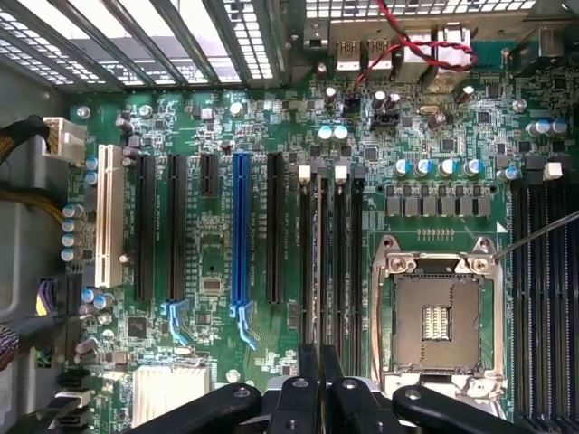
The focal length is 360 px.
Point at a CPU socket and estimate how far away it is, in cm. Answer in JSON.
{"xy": [439, 317], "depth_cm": 21.0}
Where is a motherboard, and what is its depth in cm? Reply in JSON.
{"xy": [271, 117], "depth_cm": 22.2}
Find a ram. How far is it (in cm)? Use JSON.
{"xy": [318, 253], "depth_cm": 21.4}
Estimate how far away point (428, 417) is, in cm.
8.4
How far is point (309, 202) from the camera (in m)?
0.214
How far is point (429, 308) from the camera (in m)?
0.210
